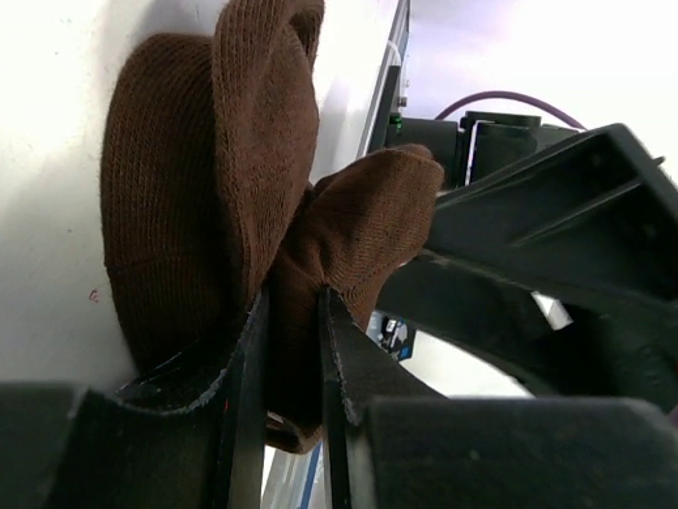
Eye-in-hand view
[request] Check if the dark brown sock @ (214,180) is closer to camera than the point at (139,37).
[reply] no
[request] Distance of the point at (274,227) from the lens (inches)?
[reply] approximately 5.3 inches
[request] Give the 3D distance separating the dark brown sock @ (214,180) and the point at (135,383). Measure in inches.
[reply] approximately 1.8 inches
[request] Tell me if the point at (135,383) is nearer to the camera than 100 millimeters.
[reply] yes
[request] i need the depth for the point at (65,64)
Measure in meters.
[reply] approximately 0.067 meters
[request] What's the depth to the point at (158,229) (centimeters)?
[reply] approximately 9.4 centimeters
